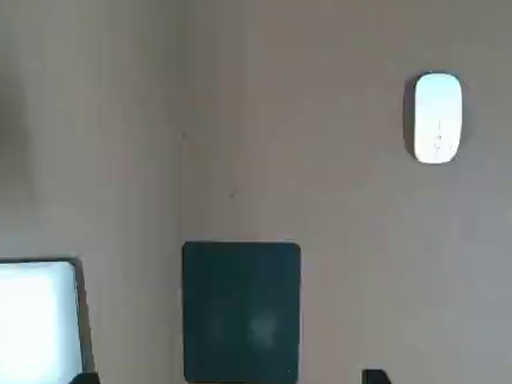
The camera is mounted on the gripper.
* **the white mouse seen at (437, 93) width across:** 6.0 centimeters
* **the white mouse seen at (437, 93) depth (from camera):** 55.3 centimeters
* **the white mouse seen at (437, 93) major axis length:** 11.3 centimeters
